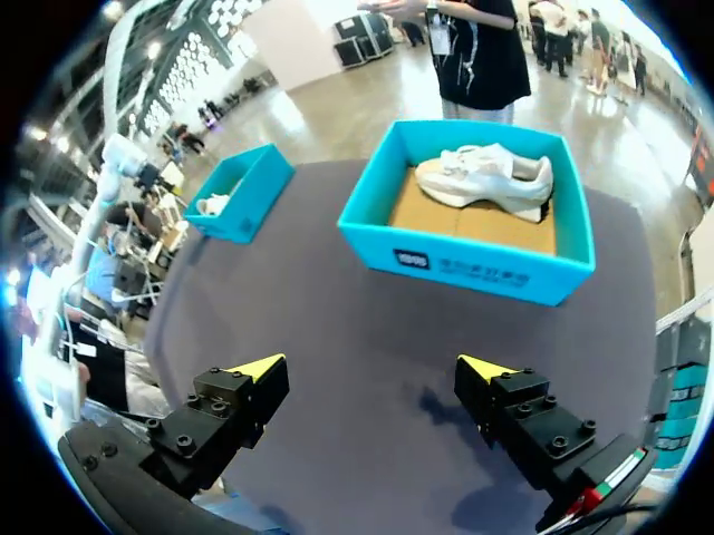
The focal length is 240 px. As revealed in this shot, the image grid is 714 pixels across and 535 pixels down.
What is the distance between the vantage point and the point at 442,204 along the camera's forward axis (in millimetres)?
467

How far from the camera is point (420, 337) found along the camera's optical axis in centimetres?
37.6

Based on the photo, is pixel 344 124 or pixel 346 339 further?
pixel 344 124

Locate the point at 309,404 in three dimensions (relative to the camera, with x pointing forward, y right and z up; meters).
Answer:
(0.378, -0.117, -0.242)

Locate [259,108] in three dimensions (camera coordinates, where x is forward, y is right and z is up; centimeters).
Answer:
(425.3, -281.2, 411.1)

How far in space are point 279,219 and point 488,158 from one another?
0.559m

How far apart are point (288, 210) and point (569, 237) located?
2.231 ft

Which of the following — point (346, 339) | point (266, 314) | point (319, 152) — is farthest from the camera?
point (319, 152)

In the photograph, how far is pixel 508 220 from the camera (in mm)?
404

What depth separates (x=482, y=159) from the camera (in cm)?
38.1

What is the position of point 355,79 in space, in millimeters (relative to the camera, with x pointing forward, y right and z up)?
(3319, -329, 3693)

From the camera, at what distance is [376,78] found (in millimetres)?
3053

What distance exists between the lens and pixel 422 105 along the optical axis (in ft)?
7.049

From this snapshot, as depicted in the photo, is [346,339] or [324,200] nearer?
[346,339]

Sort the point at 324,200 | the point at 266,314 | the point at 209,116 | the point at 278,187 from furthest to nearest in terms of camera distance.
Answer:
the point at 209,116, the point at 278,187, the point at 324,200, the point at 266,314

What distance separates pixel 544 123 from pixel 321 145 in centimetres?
243.8

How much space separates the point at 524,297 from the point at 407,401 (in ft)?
0.844

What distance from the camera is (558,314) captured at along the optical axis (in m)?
0.307

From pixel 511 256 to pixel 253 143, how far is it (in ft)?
14.049

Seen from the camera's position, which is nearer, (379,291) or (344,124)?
(379,291)

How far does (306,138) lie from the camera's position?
251.8cm

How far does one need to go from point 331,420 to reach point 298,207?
54.0 cm

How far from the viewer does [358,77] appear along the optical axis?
334.2 centimetres
